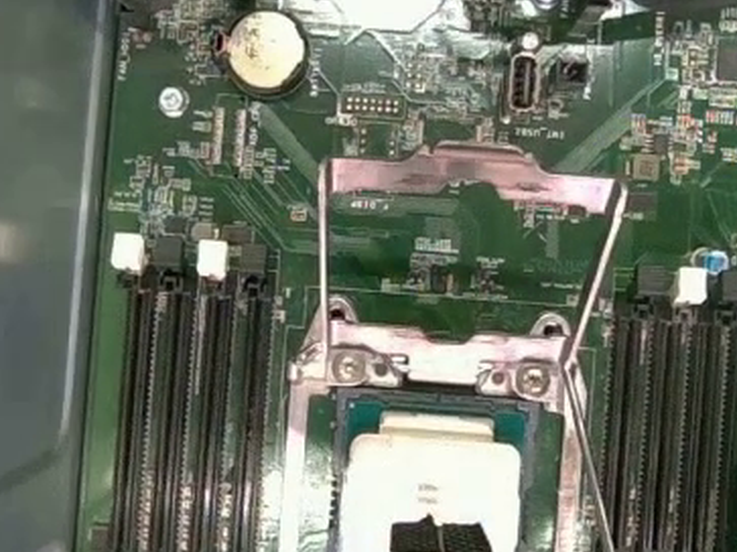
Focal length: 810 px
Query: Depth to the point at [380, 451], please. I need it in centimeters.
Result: 20.2
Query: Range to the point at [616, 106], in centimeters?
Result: 20.8
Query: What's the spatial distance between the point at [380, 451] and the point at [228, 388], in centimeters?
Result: 4.3
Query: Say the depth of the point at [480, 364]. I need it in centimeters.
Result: 20.1
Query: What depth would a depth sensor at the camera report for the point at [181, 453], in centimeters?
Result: 21.0
